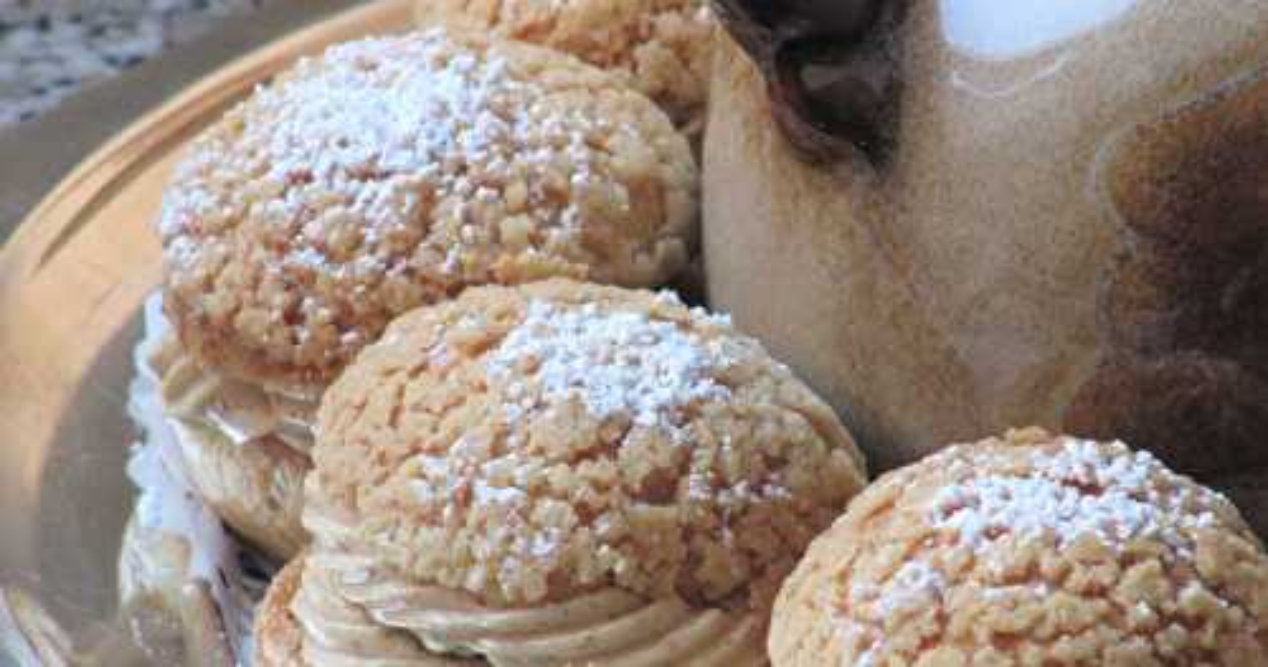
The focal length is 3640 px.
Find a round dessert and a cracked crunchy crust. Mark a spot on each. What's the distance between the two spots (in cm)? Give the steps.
Round dessert: pixel (389, 229), depth: about 44.9 cm
Cracked crunchy crust: pixel (582, 452), depth: about 40.6 cm
Offset in the image plane: about 3.6 cm
Depth offset = 44.9 - 40.6 = 4.3 cm
Distance = sqrt(offset in the image plane^2 + depth offset^2) = sqrt(3.6^2 + 4.3^2) = 5.6 cm
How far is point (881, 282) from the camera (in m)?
0.41
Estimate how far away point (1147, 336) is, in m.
0.40
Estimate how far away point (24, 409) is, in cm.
51.3
